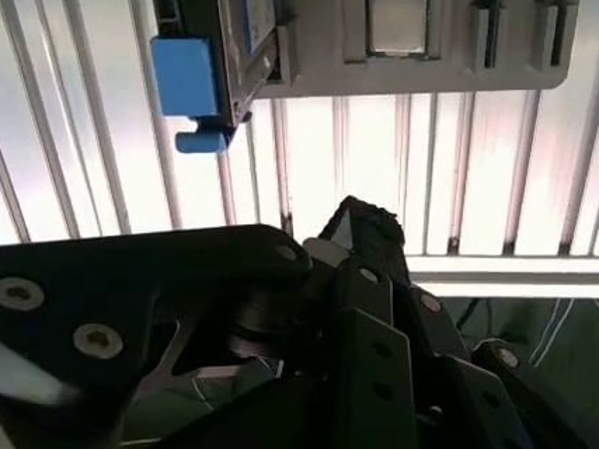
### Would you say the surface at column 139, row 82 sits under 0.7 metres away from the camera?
yes

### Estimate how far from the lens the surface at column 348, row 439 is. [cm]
6.9 centimetres

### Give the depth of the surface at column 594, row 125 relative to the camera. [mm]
350 millimetres

